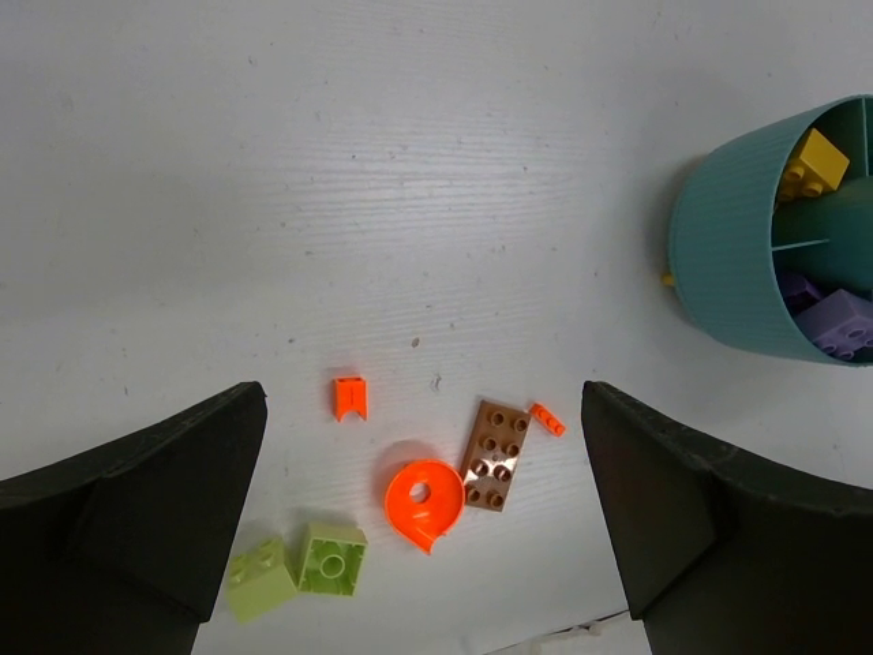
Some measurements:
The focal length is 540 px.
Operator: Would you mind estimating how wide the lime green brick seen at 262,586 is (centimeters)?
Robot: 3.2 cm
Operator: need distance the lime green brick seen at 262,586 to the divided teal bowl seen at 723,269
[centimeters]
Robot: 30.1 cm
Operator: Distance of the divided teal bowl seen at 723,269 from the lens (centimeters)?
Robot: 30.1 cm
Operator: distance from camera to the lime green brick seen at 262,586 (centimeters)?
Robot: 26.6 cm
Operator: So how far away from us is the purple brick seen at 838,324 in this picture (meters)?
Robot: 0.279 m
